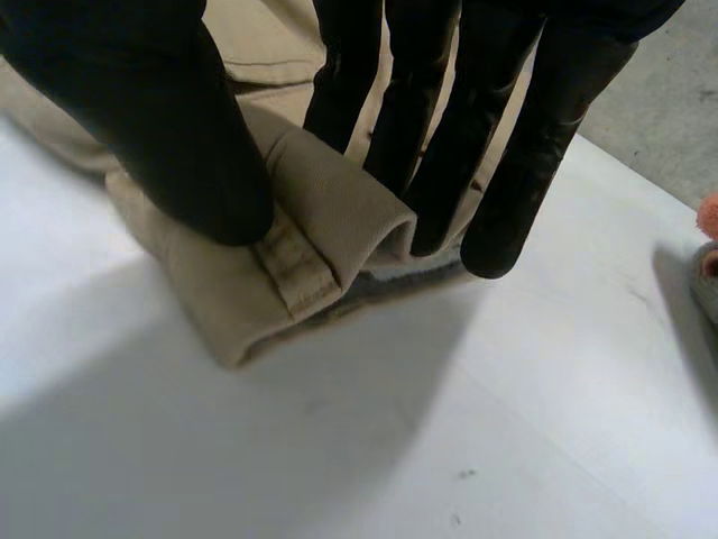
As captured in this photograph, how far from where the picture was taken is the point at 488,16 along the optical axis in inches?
3.99

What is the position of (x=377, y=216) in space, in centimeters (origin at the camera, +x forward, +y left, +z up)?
(10.2, -0.5, 1.1)

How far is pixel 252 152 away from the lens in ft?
0.27

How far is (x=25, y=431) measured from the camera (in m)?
0.09

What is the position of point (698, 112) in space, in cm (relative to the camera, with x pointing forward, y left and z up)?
(51.2, -40.1, 17.9)

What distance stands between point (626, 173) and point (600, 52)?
0.52 meters

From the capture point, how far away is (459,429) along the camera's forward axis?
0.426 ft

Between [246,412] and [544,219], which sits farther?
[544,219]

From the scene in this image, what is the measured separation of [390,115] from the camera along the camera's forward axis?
133mm

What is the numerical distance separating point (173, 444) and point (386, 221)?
0.07 meters

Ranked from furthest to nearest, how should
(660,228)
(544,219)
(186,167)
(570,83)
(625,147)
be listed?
(625,147) → (660,228) → (544,219) → (570,83) → (186,167)

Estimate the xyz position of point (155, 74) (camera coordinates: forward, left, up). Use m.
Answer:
(0.061, 0.028, 0.027)

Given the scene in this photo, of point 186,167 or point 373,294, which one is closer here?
point 186,167

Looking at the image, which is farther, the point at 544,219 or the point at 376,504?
the point at 544,219

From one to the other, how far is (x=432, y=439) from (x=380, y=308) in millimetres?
47

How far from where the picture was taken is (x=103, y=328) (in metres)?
0.11

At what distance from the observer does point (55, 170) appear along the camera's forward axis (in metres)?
0.14

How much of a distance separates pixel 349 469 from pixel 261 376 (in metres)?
0.03

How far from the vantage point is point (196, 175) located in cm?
7.4

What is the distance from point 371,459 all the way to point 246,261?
0.193 feet

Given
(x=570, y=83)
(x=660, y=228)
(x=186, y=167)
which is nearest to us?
(x=186, y=167)

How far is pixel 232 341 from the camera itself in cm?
10.6

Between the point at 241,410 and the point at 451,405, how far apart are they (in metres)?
0.06
